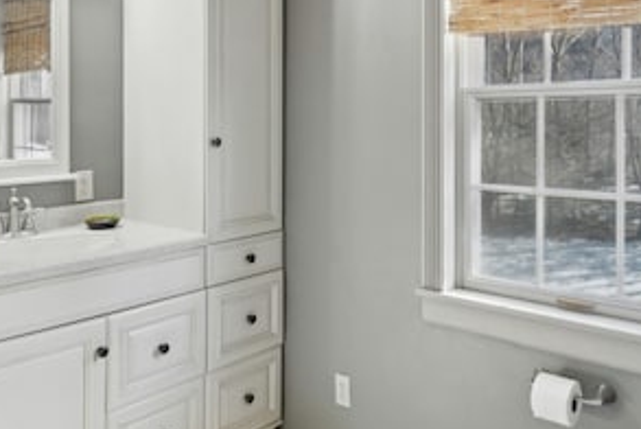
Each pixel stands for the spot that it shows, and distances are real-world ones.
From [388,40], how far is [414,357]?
1136 mm

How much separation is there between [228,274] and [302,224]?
353 mm

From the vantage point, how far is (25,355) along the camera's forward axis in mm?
1995

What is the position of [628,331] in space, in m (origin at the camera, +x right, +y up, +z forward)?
(0.85, -0.31, 1.75)

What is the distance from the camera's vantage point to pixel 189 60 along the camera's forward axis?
241 centimetres

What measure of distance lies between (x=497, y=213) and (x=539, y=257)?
0.20 metres

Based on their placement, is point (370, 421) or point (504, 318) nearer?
point (504, 318)

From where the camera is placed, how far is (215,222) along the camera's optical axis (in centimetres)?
245

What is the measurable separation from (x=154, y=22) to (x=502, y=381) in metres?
1.87

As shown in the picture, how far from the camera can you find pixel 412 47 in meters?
2.16

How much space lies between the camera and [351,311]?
2.49m

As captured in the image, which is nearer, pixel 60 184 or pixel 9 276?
pixel 9 276

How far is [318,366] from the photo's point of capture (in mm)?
2636

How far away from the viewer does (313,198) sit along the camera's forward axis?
2.56 metres

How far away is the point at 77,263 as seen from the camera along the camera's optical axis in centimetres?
206

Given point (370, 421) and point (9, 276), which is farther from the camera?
point (370, 421)

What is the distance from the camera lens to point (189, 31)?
2.39 meters

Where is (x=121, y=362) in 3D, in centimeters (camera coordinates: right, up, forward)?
(-65, -47, 223)

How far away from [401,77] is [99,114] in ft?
4.24

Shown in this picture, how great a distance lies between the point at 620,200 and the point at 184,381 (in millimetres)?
1621

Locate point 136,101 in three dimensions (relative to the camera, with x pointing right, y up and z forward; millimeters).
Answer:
(-765, 483, 2665)
